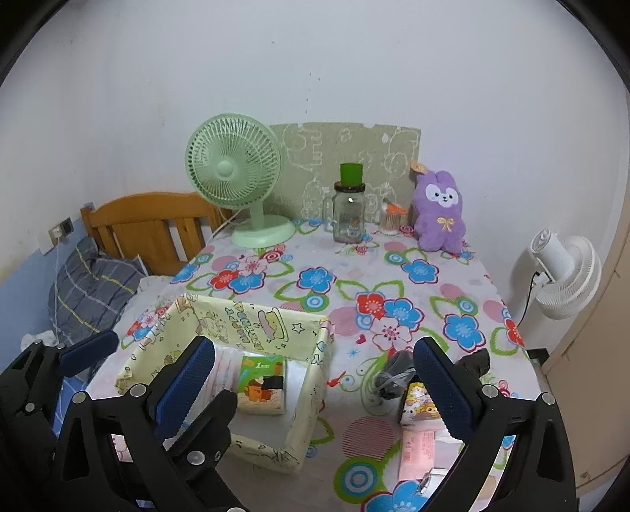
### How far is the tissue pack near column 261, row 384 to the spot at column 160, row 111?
85.6 centimeters

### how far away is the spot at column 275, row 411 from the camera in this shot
23.1 centimeters

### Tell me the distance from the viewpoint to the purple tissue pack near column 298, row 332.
No purple tissue pack in view

